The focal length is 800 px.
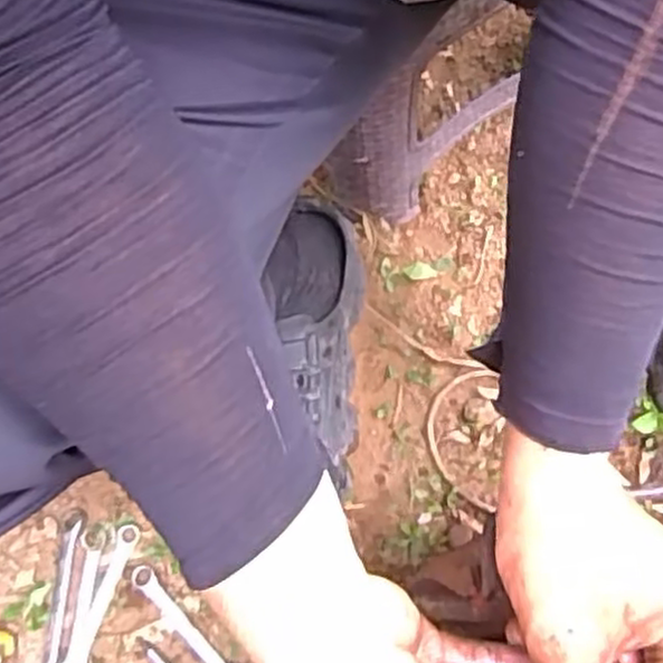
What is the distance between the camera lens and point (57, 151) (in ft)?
0.890

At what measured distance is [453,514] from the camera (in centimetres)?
70.0

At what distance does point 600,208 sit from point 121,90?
177mm

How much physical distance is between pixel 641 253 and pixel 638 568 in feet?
0.416

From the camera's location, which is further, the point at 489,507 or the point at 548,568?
the point at 489,507

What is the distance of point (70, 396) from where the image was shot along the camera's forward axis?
0.288 m

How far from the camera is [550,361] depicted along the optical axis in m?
0.315

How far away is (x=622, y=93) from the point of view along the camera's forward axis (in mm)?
276

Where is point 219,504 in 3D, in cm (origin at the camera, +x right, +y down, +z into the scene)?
(-3.9, 6.4, 30.1)

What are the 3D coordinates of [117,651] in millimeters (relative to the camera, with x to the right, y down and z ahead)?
(-177, 272, 703)

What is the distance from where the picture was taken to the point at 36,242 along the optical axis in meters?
0.270

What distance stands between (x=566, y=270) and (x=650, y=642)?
0.151m

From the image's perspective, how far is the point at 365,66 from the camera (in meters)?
0.412

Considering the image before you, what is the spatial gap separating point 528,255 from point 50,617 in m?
0.573

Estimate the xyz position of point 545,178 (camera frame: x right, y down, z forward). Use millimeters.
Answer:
(85, -60, 307)

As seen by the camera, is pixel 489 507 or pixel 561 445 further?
pixel 489 507

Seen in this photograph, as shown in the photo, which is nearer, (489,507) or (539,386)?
(539,386)

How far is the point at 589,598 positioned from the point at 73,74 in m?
0.272

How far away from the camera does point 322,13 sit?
0.379 m

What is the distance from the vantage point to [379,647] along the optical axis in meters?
0.326

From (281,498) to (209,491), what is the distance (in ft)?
0.095
